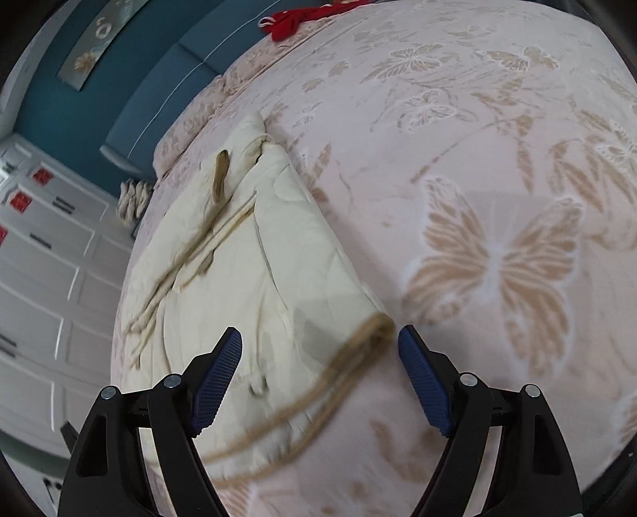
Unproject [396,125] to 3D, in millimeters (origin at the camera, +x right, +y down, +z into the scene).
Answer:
(71, -133, 195)

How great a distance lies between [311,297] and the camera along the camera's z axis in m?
0.147

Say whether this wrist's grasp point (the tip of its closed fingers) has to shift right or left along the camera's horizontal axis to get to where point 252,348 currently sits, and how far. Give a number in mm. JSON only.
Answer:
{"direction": "left", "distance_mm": 51}

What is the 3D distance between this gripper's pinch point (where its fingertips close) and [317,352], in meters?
0.012

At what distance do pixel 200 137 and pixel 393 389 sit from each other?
1259 millimetres

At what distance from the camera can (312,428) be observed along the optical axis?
0.413 ft

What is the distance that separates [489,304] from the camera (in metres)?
0.101

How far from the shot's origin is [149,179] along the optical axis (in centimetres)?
145.0

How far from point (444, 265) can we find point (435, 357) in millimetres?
60

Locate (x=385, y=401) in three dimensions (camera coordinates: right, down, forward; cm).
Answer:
(3.5, 7.1, 11.4)

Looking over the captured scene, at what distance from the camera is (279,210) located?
204 mm

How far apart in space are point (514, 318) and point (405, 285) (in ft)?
0.215

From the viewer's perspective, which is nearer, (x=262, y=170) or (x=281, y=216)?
(x=281, y=216)

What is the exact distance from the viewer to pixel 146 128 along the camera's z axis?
46.87 inches

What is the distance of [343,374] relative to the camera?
126 mm

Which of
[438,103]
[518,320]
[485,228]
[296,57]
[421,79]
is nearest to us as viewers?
[518,320]

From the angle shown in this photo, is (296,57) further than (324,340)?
Yes

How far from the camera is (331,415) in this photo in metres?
0.128

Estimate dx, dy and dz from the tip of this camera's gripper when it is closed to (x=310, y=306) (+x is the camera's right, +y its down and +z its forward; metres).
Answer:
(-0.007, -0.014, 0.016)

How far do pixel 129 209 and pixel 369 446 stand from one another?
2.117 meters

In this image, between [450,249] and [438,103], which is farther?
[438,103]

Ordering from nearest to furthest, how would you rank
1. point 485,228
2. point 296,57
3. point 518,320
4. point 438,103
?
1. point 518,320
2. point 485,228
3. point 438,103
4. point 296,57

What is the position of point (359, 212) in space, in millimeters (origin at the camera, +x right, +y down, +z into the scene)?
(29, -41, 180)

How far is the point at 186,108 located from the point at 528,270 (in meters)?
1.632

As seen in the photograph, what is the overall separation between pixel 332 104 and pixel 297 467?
1.308ft

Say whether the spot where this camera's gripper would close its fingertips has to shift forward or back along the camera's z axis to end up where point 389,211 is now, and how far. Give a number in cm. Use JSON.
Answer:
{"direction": "forward", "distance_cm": 3.3}

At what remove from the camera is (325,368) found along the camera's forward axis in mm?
129
